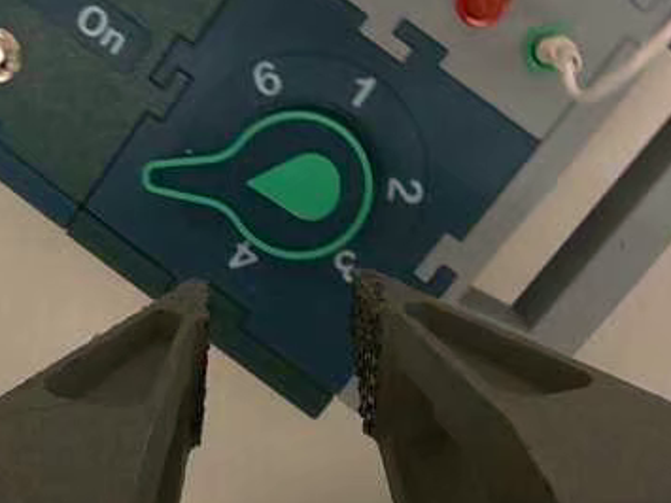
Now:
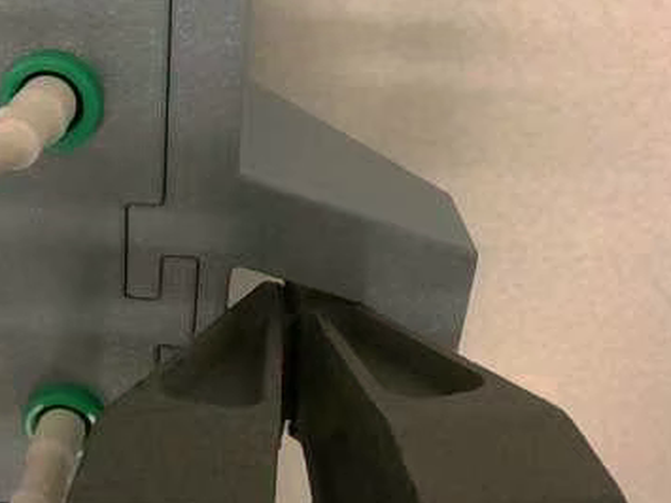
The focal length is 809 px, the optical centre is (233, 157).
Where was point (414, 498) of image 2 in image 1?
on the gripper
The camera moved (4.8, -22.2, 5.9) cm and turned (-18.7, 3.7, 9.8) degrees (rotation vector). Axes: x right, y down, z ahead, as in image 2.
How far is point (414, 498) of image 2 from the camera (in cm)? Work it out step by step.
Same point in image 1: it moves with the camera, so can't triangulate
Depth ≈ 7.2 cm
